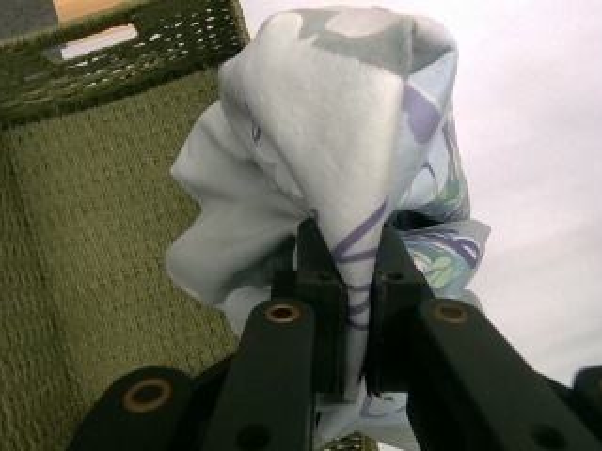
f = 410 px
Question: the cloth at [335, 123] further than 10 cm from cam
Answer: No

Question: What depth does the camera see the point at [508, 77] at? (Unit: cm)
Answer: 43.0

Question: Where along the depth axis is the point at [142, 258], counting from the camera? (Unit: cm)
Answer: 39.5

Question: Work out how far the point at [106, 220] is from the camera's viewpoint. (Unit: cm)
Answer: 39.6

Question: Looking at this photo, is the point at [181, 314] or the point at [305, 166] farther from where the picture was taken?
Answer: point at [181, 314]

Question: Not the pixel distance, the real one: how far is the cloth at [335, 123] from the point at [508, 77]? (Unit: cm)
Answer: 42.6

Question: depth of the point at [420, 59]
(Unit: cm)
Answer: 8.9

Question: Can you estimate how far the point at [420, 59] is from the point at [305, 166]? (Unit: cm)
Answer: 3.4

